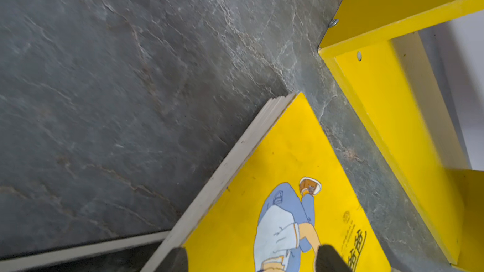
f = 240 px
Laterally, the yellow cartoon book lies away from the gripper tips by 20 mm right.
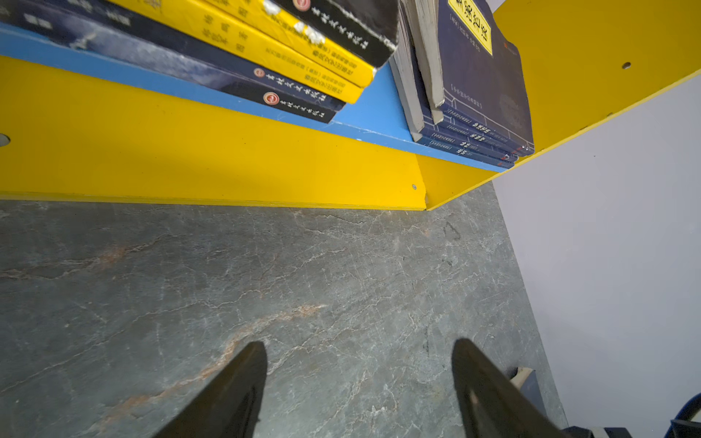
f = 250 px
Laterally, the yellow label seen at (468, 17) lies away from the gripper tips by 108 mm right.
